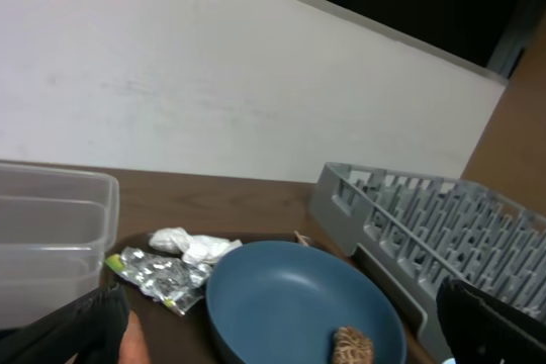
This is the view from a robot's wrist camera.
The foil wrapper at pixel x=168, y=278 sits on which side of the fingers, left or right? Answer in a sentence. To bring the tool in line with the foil wrapper at pixel x=168, y=278, nudge it left.
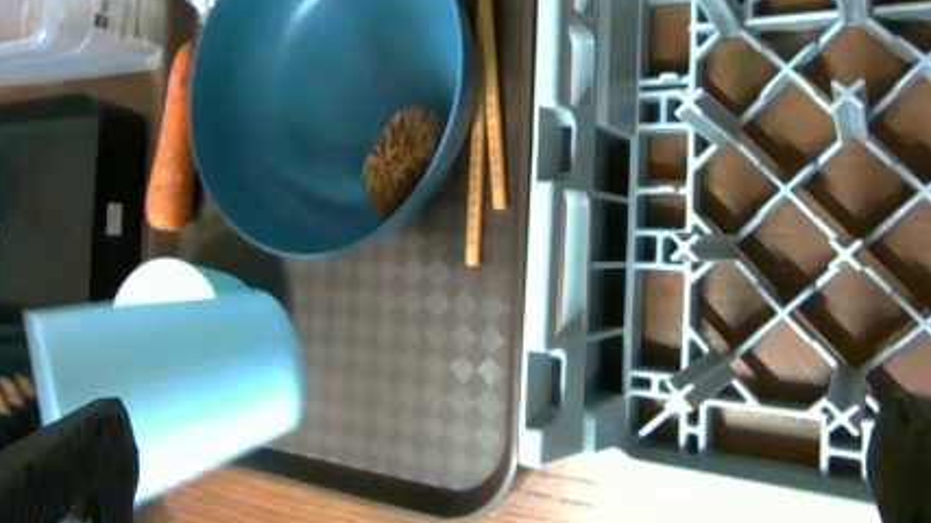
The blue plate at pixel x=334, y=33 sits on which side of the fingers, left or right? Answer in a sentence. To bring the tool in line with the blue plate at pixel x=334, y=33, nudge it left.
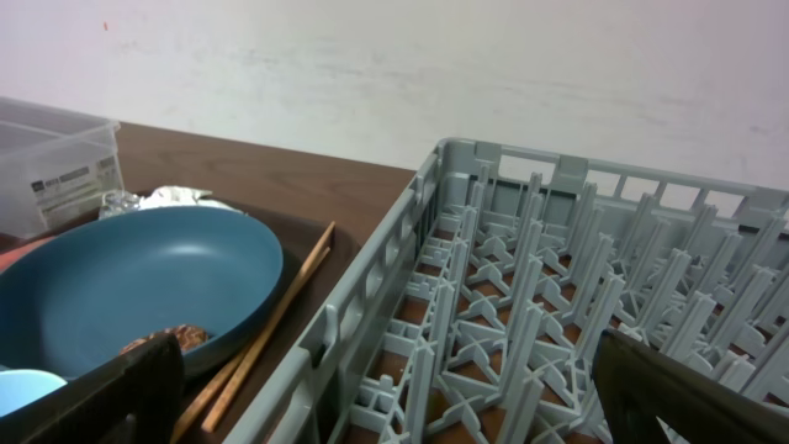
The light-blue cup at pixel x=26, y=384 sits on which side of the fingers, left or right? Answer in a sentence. To bring the tool in line with the light-blue cup at pixel x=26, y=384, nudge it left.
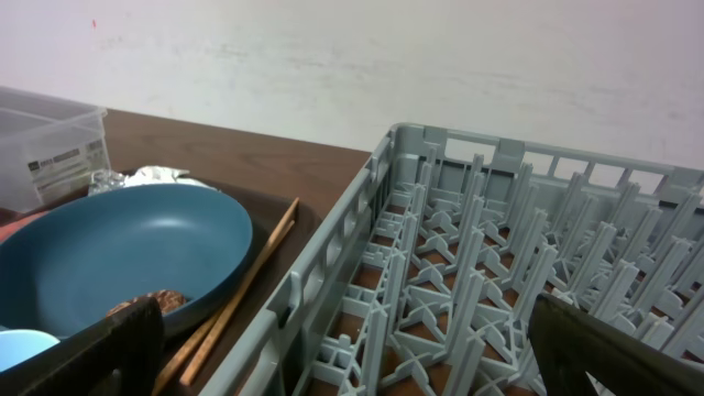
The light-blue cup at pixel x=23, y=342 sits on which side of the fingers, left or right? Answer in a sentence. To bring the tool in line with the light-blue cup at pixel x=23, y=342, nudge it left.
